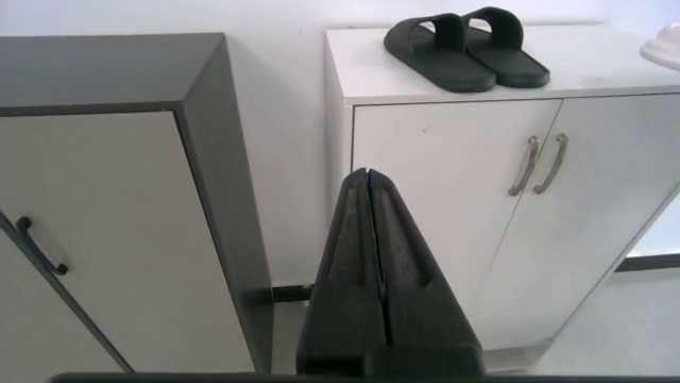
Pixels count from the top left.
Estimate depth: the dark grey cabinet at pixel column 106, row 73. It's about 395 mm away.
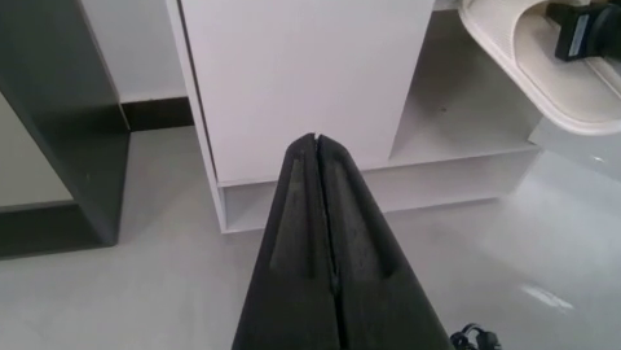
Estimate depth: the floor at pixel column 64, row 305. It's about 598 mm away.
